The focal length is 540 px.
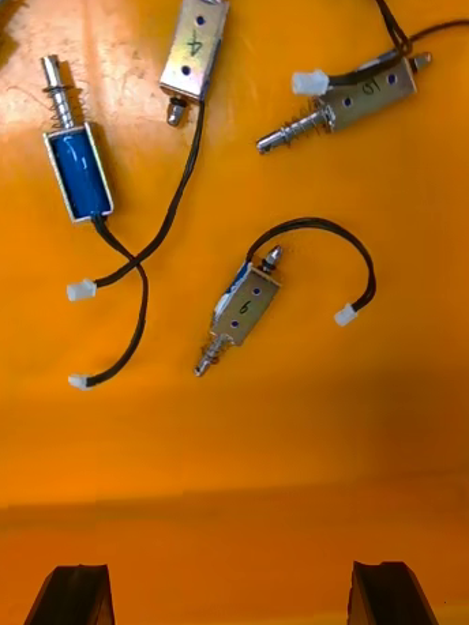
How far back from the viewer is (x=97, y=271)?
0.202 meters

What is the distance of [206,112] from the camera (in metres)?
0.185

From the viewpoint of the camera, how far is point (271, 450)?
0.232 meters

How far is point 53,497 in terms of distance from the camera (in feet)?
0.772

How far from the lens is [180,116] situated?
6.95 inches

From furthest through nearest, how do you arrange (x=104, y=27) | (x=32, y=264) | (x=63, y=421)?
(x=63, y=421) → (x=32, y=264) → (x=104, y=27)

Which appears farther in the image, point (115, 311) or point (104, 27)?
point (115, 311)

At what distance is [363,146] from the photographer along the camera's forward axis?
0.626 ft

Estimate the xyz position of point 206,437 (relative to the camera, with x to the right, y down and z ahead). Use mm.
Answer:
(-12, 54, 229)

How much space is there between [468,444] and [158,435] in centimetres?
13.6

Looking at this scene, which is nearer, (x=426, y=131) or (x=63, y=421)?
(x=426, y=131)

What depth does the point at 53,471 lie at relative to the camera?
0.231m

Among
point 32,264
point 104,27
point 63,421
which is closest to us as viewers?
point 104,27

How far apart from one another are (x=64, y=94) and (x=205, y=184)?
0.178 ft

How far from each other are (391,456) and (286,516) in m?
0.054

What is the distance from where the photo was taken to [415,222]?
201 millimetres

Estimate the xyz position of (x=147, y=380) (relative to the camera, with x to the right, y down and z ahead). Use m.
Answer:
(-0.035, 0.028, 0.219)

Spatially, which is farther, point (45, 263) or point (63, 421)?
point (63, 421)

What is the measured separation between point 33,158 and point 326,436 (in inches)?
6.29

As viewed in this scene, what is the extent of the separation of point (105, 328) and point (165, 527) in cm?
8.8

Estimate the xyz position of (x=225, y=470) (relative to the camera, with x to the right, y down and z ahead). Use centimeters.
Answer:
(-0.4, 7.0, 23.4)

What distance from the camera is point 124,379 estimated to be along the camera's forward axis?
0.716 feet
